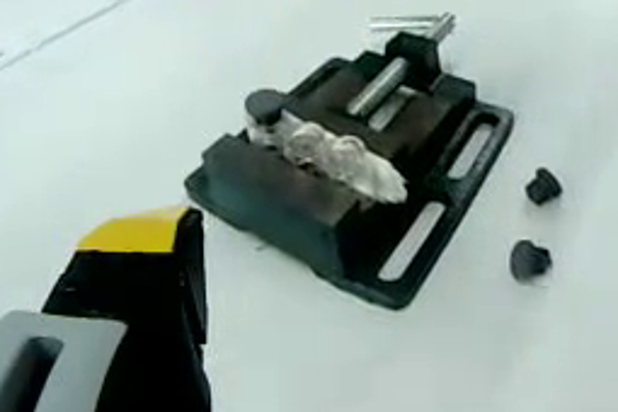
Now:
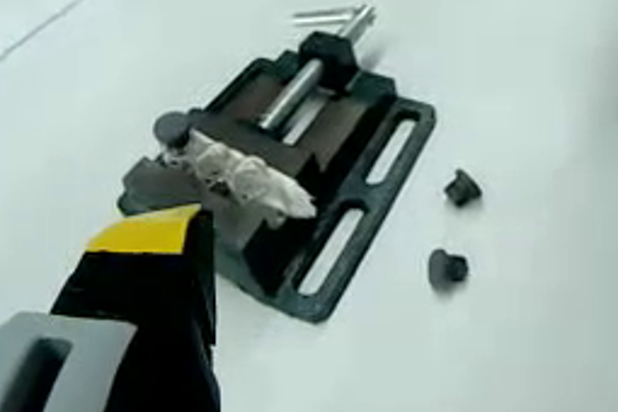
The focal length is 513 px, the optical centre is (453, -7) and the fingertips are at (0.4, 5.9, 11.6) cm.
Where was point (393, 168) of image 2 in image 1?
[475, 165]
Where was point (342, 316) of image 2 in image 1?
[423, 302]
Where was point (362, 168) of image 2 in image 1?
[444, 163]
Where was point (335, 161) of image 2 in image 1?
[419, 154]
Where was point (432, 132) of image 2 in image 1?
[511, 134]
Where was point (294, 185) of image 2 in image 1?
[389, 167]
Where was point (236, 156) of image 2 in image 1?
[329, 137]
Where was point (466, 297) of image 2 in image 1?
[548, 288]
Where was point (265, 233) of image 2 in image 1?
[355, 215]
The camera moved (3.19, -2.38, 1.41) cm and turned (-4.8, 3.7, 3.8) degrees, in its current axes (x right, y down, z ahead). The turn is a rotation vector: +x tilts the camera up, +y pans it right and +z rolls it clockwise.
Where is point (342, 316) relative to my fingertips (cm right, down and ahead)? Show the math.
In image 1: (423, 302)
Lens distortion: too large to triangulate
Estimated depth ≈ 19.2 cm
Right of the camera ≈ -5.0 cm
Down from the camera ≈ 14.4 cm
Offset = (right, down, depth) − fingertips = (-5.0, 14.4, 19.2) − (0.4, 5.9, 11.6) = (-5.4, 8.5, 7.6) cm
If I closed now, would that point be between the fingertips? no
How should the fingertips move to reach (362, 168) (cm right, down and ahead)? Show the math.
In image 1: (444, 163)
Lens distortion: too large to triangulate
Estimated depth ≈ 26.2 cm
Right of the camera ≈ -4.9 cm
Down from the camera ≈ 9.5 cm
Offset = (right, down, depth) − fingertips = (-4.9, 9.5, 26.2) − (0.4, 5.9, 11.6) = (-5.3, 3.6, 14.6) cm
If I closed now, would that point be between the fingertips? no
